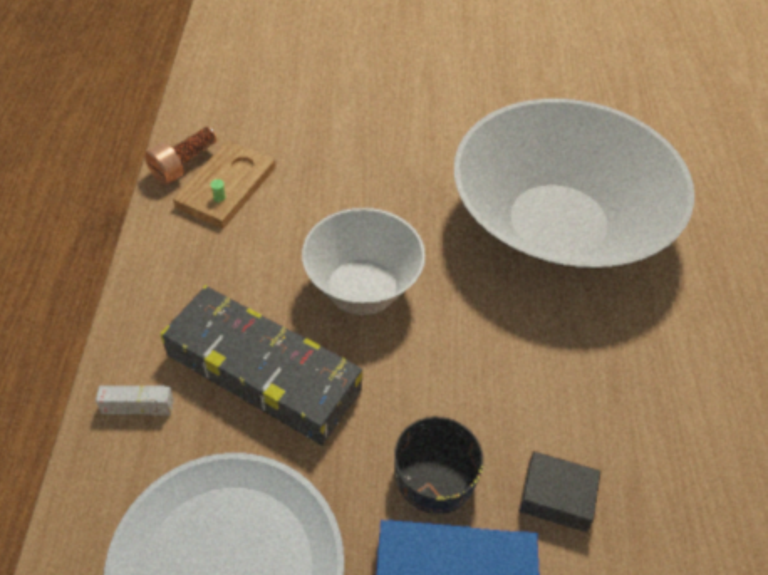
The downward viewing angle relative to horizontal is 52 deg.
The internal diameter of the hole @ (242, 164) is 23mm.
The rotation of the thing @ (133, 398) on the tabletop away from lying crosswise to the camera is 1 deg.
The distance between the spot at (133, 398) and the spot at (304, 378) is 135mm.
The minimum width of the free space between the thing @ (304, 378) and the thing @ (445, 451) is 53mm.
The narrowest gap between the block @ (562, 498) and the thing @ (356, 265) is 161mm.
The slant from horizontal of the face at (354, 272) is 0 deg.
